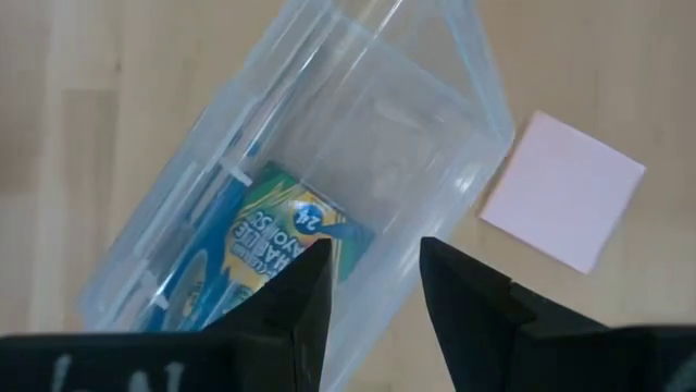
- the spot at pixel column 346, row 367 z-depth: 0.23 metres
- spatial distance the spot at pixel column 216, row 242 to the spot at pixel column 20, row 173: 0.15 metres
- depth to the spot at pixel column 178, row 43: 0.22 metres
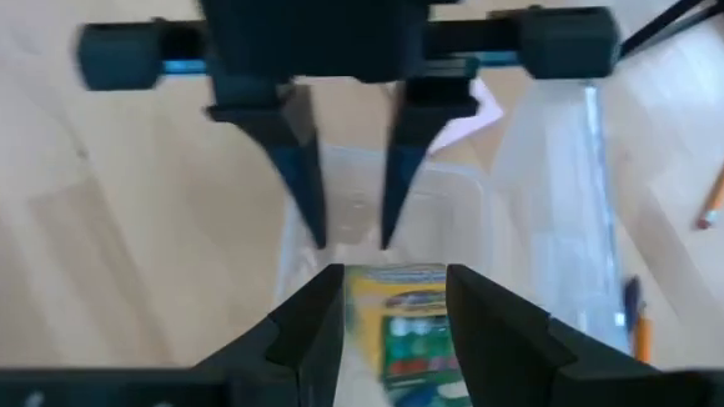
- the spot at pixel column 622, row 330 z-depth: 0.30 metres
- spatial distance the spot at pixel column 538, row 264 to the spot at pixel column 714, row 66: 0.33 metres
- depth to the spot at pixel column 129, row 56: 0.13 metres
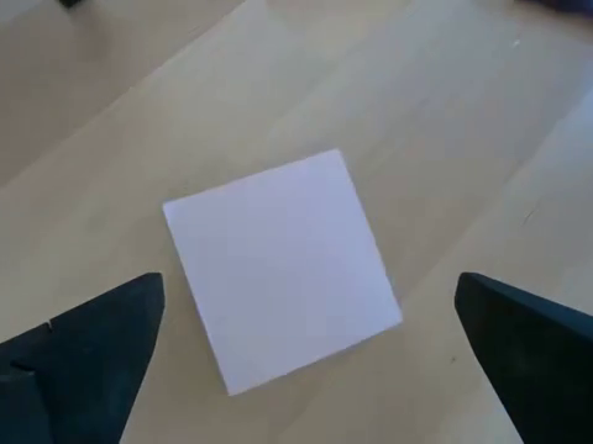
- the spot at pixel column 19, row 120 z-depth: 0.14 metres
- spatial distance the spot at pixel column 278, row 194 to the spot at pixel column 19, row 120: 0.10 metres
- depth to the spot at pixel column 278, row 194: 0.16 metres
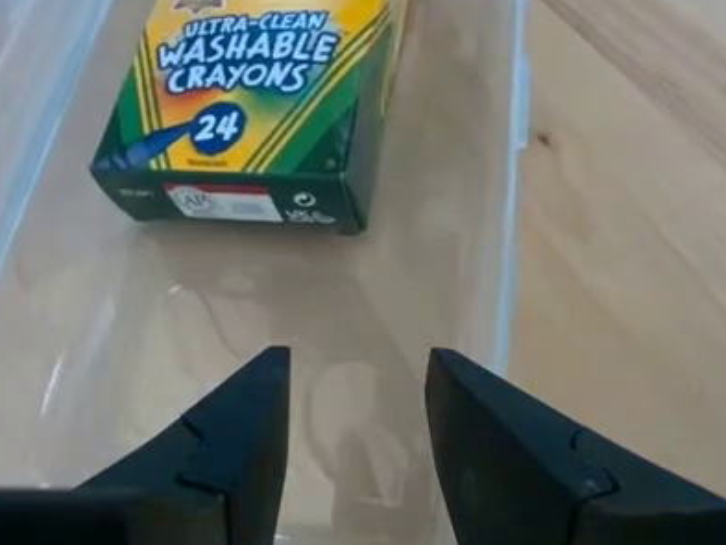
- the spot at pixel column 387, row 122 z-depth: 0.19 metres
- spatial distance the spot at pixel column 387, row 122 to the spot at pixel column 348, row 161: 0.05 metres
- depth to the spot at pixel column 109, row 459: 0.16 metres
